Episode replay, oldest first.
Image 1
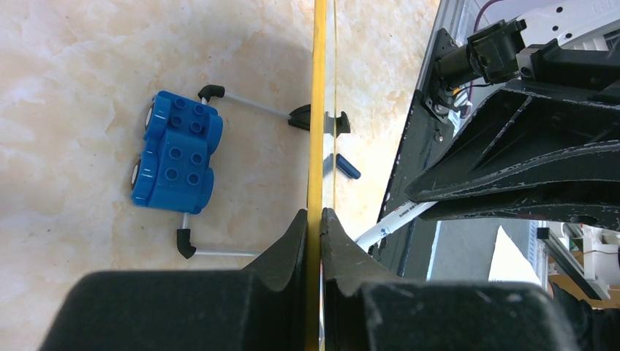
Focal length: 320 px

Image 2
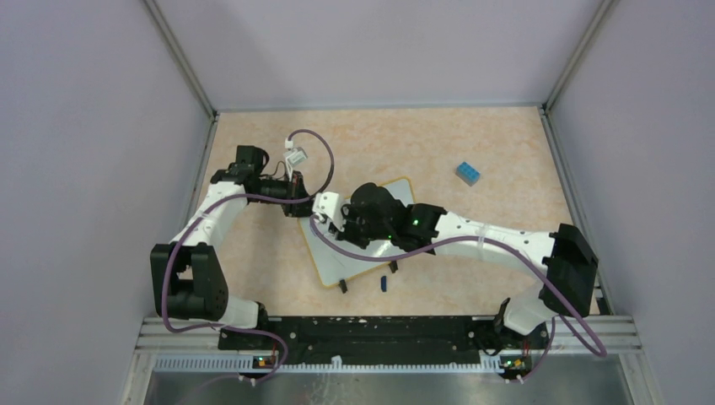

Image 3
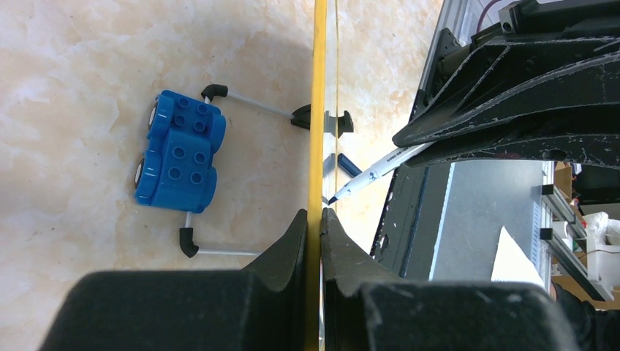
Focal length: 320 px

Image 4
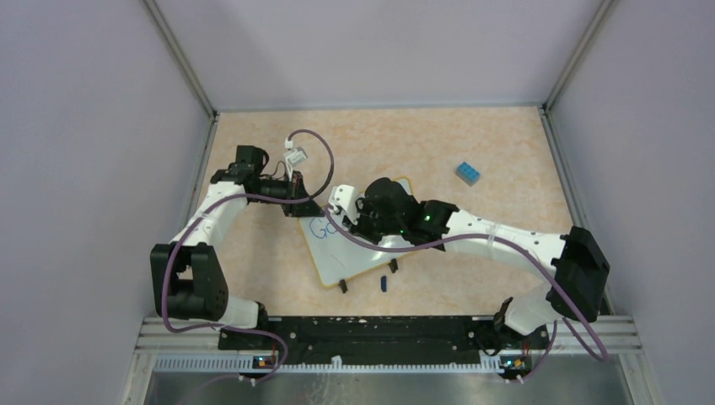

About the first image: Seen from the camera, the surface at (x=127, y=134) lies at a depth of 0.25 m.
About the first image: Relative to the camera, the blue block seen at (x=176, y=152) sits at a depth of 0.24 m.
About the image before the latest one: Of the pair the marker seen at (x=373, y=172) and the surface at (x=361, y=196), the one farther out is the surface at (x=361, y=196).
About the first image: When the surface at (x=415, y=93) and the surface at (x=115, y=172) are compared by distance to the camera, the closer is the surface at (x=115, y=172).
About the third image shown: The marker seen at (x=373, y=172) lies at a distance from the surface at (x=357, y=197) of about 0.21 m.
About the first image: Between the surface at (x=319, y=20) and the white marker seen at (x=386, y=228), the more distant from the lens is the white marker seen at (x=386, y=228).
